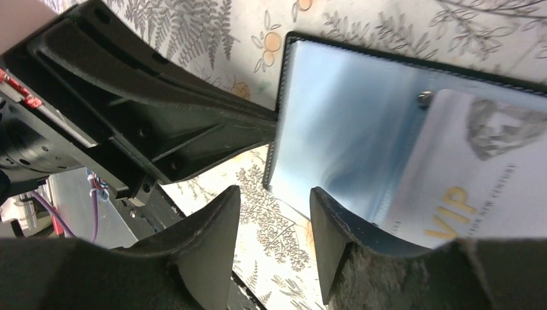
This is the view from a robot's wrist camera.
Q1. Does the white VIP credit card at <471, 194> lie closer than 0.04 m to the tips of the claw? Return a boolean.
A1. False

